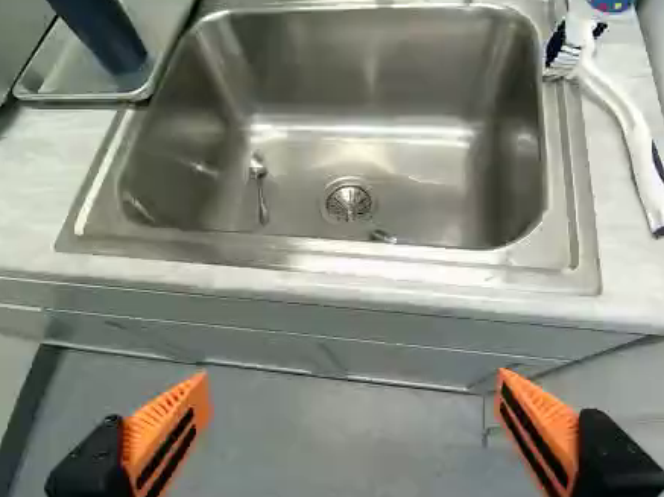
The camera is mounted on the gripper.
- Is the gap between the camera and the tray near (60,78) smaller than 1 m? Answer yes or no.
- Yes
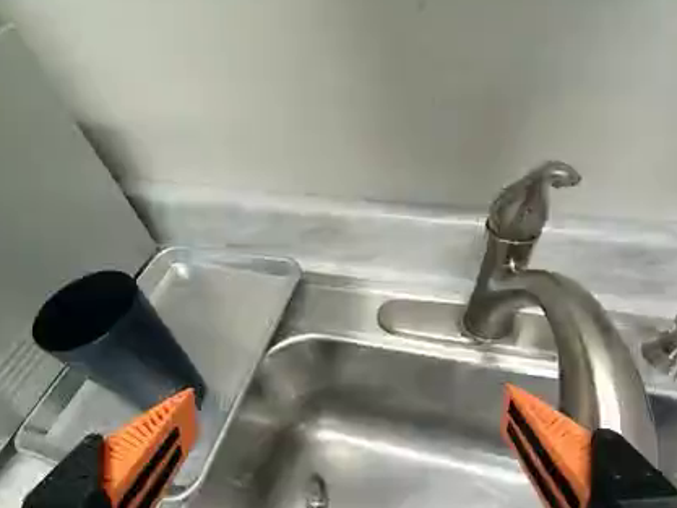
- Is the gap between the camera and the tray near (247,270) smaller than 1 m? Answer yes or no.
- Yes
